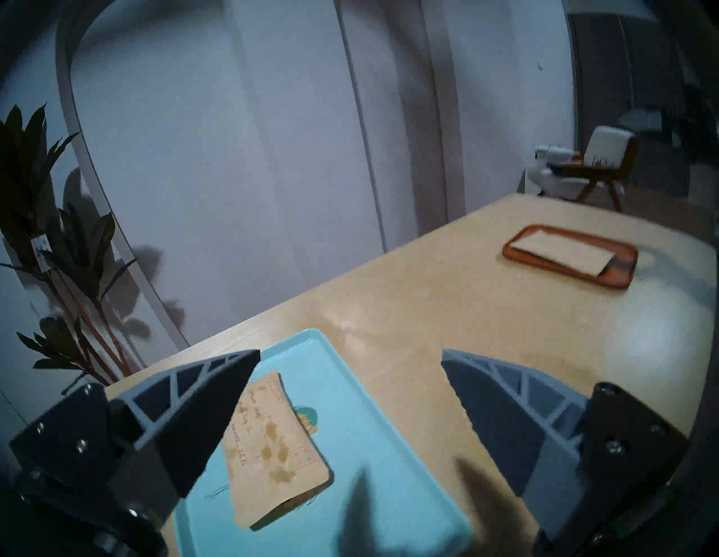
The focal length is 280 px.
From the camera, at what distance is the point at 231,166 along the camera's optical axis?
132.7cm

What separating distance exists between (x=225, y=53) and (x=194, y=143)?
1.542ft

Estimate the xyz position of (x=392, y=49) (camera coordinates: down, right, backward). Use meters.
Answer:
(-1.457, 0.241, -1.567)

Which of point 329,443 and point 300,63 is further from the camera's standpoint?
point 300,63

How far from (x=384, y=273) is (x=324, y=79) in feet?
3.97

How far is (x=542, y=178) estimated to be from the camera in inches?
80.45

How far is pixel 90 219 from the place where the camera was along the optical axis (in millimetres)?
923

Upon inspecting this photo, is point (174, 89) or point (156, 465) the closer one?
point (156, 465)

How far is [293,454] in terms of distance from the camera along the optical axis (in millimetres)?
246

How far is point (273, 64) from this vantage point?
1116 millimetres

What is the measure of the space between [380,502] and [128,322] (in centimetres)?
141.0

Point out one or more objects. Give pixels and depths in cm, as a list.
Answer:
- mint-green tray (369, 458): 25.4 cm
- blotched envelope (272, 448): 25.7 cm

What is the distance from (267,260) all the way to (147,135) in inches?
34.15

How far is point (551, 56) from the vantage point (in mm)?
2297

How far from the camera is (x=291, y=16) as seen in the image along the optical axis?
3.489ft

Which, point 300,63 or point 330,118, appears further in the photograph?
point 330,118

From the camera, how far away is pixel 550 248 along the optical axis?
18.61 inches

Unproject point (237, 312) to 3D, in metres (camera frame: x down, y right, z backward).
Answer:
(0.211, -0.697, -1.585)
